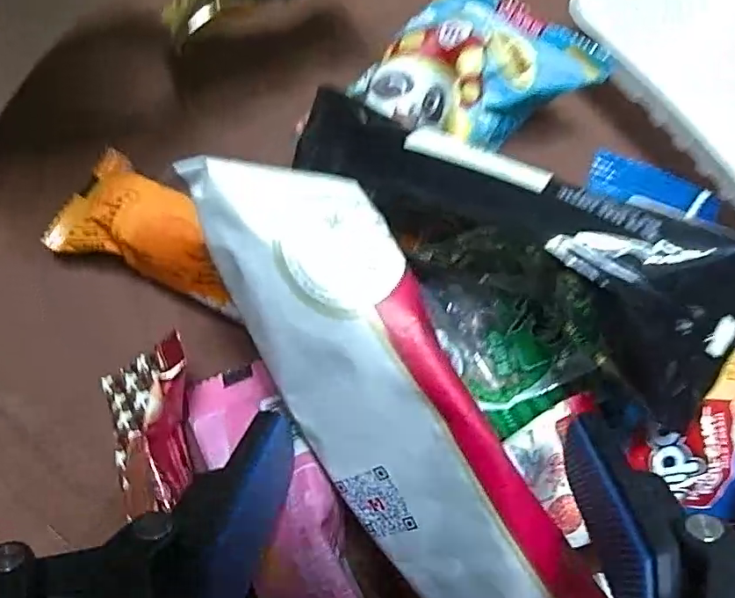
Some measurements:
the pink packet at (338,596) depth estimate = 11 centimeters
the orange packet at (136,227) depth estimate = 15 centimeters
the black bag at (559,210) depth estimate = 11 centimeters
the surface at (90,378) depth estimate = 15 centimeters
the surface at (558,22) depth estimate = 22 centimeters
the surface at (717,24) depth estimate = 23 centimeters
